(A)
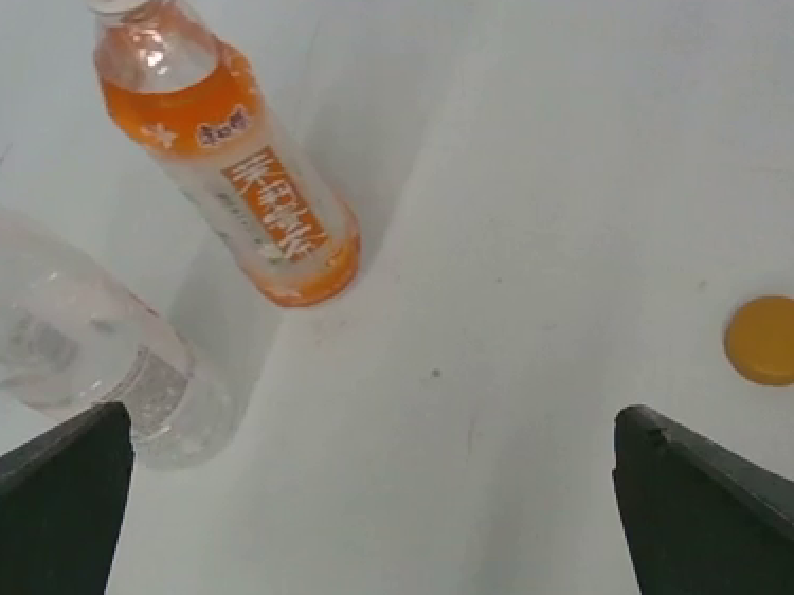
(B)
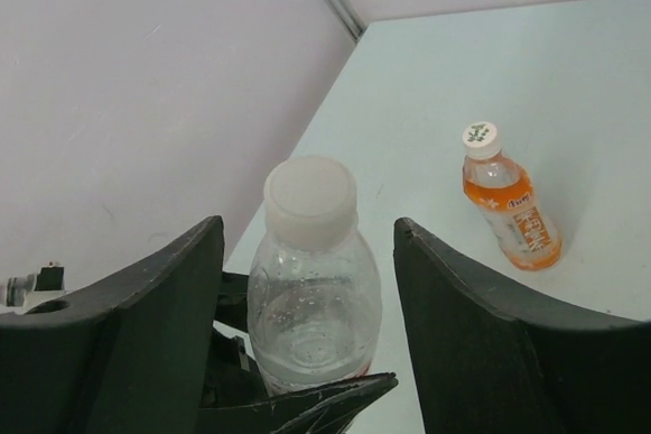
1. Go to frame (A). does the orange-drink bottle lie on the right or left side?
left
